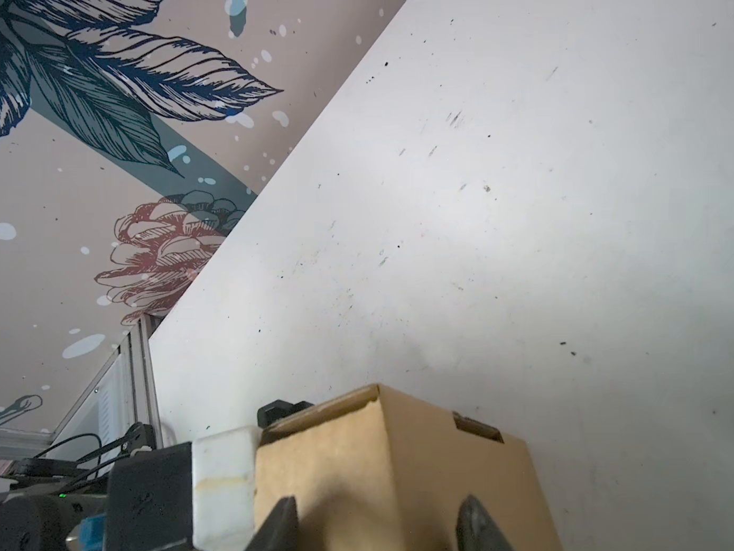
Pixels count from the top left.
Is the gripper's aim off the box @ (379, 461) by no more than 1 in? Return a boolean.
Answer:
true
